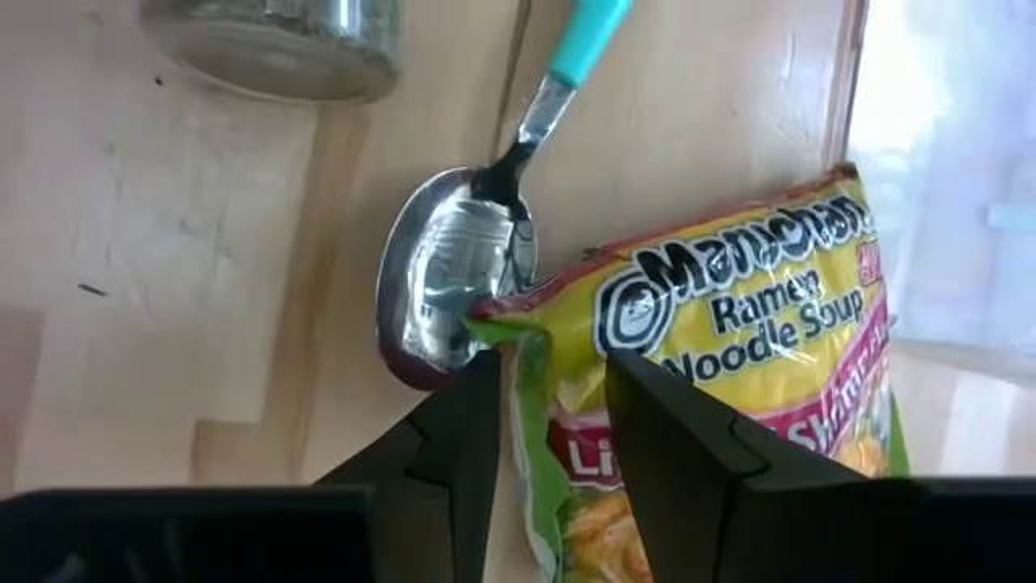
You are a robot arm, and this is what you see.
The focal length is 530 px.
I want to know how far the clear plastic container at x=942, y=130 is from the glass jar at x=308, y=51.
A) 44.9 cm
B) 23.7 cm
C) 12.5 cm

B

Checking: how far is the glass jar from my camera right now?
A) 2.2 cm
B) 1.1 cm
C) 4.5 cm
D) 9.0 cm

D

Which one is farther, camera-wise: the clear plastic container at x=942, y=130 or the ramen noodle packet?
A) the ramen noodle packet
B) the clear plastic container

B

